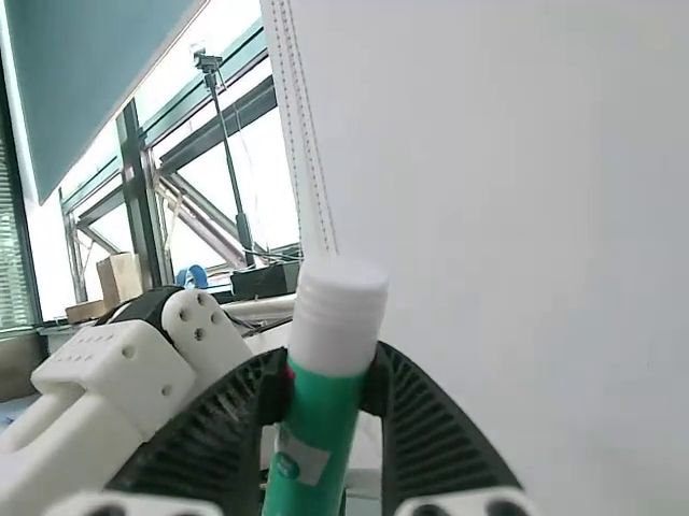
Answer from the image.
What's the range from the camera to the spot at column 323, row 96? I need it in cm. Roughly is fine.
67
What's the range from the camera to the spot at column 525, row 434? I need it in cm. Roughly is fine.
52
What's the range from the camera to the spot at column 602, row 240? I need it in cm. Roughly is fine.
44
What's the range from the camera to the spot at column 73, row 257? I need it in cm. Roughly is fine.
225
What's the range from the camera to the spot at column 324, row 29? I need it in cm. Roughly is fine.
66
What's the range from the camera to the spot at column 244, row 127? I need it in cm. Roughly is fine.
112
